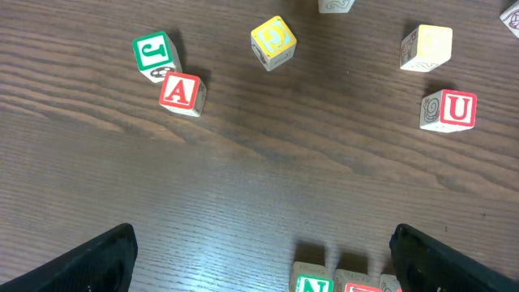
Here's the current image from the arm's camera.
- To slip past the green-R wooden cube at pixel (154, 47) without contact, should the gripper travel along the right or left part of the frame?
= right
- Sweeping a ruler's edge top-to-bottom across the picture, which object does it meet first, the red-bordered cube at pixel (182, 94) or the green-R wooden cube at pixel (154, 47)?
= the green-R wooden cube
- To set a cup down as far from the green-R wooden cube at pixel (154, 47) as possible, which side of the image should it go on, right or left?
= right
